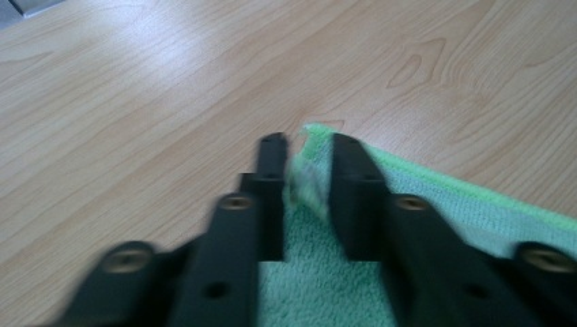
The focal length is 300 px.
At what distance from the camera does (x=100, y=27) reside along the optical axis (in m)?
0.208

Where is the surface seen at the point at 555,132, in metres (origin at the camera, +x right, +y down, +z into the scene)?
(0.148, -0.017, 0.162)

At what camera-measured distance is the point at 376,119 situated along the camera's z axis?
0.549ft

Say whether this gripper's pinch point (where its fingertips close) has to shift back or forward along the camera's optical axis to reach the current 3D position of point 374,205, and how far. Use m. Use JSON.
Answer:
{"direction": "back", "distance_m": 0.028}

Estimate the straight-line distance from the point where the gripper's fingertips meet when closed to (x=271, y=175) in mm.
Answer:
29

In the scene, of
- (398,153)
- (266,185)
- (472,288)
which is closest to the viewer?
(472,288)

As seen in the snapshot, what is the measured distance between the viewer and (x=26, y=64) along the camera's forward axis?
0.192 meters

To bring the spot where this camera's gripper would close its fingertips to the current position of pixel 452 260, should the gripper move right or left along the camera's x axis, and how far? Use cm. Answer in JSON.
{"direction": "right", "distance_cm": 2.2}

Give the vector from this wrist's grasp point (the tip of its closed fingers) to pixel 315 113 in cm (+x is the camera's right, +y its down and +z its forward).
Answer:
(0.5, -3.1, 5.8)

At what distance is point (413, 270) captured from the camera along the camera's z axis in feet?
0.198

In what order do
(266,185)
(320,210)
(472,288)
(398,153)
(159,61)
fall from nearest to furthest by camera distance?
(472,288), (266,185), (320,210), (398,153), (159,61)

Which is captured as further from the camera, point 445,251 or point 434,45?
point 434,45

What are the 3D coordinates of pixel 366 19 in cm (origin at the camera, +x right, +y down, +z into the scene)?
(5.5, -10.1, 20.7)

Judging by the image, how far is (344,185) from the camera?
9.1cm

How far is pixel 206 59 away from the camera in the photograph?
0.192 metres

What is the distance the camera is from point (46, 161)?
15.8cm

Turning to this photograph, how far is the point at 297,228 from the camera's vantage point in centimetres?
12.3

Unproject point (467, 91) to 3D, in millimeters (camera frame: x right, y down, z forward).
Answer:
(107, -43, 176)

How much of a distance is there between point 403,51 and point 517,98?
7.3 centimetres

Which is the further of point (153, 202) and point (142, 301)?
point (153, 202)

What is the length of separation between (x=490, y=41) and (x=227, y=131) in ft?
0.600

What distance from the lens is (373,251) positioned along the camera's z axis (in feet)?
0.282

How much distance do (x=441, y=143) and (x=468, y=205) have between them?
0.036 m

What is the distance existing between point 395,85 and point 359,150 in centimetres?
9.8

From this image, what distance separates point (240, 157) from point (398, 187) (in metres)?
0.080

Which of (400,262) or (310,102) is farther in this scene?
(310,102)
